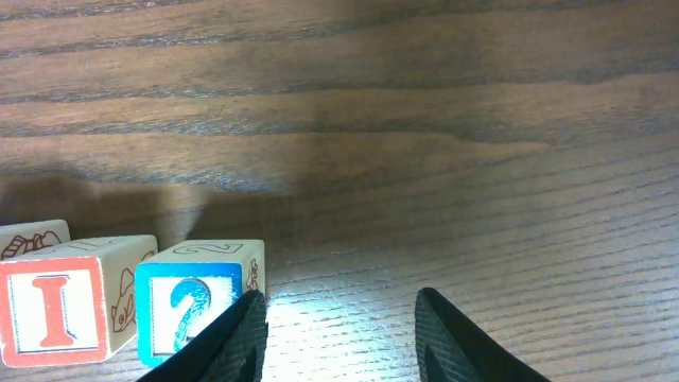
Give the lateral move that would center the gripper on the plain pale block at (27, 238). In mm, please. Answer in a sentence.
Seen from the wrist camera, the plain pale block at (27, 238) is offset from the fingertips by 95 mm to the left.
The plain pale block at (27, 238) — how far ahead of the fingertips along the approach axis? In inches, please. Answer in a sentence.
Counting only the direction the gripper points, the plain pale block at (27, 238) is ahead of the jaw tips by 0.7 in.
